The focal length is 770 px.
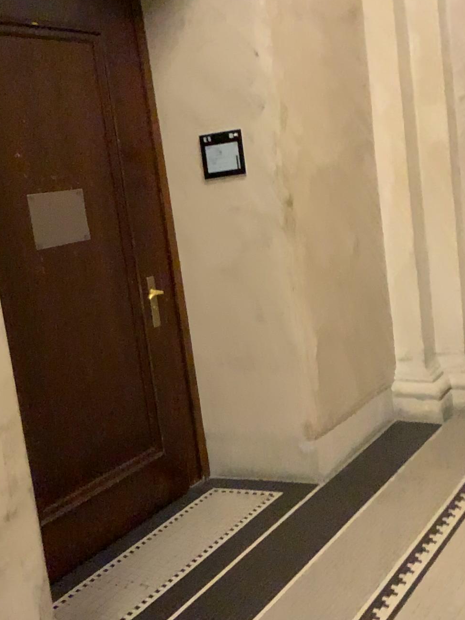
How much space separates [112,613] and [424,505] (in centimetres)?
140

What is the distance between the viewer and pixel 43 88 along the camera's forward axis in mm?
3015

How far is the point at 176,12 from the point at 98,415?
185cm

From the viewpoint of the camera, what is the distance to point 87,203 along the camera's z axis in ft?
10.5

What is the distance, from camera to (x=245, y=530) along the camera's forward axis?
3260 millimetres

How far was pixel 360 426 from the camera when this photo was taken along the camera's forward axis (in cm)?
413

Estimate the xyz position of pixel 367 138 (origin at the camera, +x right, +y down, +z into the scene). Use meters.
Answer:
(0.74, -0.94, 4.23)

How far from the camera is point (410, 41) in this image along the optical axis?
4.20m

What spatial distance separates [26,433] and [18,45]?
4.91 feet

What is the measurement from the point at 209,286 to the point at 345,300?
776 mm

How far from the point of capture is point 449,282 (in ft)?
14.6

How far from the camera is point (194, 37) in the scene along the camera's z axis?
346 cm

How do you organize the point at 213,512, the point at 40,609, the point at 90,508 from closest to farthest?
the point at 40,609 < the point at 90,508 < the point at 213,512

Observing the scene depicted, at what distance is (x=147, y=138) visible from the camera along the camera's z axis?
11.8 ft

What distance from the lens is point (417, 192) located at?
14.3 feet

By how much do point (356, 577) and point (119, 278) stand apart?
158 cm

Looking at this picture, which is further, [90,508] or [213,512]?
[213,512]

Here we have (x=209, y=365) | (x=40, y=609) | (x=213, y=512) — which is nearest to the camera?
(x=40, y=609)

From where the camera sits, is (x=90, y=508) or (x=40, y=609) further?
(x=90, y=508)

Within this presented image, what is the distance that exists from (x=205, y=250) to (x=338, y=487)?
50.4 inches

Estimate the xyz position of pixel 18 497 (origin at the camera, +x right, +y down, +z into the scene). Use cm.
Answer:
(-61, 54, 216)

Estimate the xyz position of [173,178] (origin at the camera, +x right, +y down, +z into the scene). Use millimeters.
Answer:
(-283, -629, 3633)

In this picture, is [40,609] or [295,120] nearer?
[40,609]
